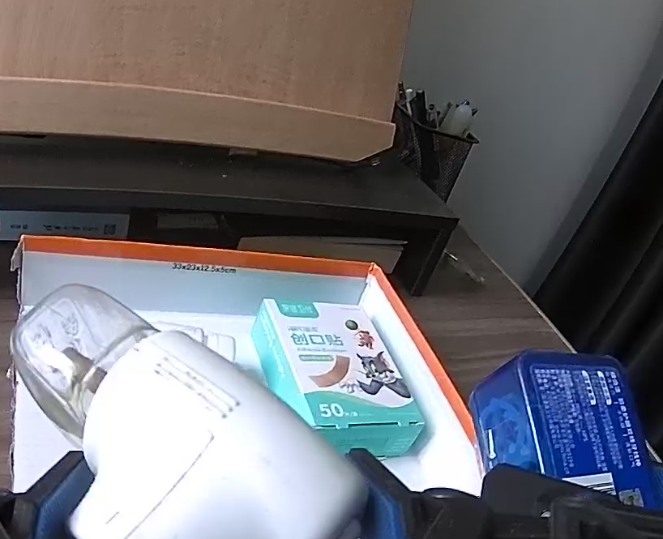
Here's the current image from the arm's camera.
Which is closer to where the photo was taken from, the spot at [353, 297] or the spot at [158, 431]?
spot at [158, 431]
Kindly provide the distance between the spot at [205, 53] and the spot at [560, 536]. I need it in m. Just the number.
0.370
Quick one: depth of the spot at [205, 53]? I need it in m. Just the number.
0.383
Find the distance between the spot at [139, 187] and the camera. I need it in m. Just the number.
0.339
How far away does the spot at [378, 343] sit from the point where this was shot? I need it in m. Just the number.
0.360
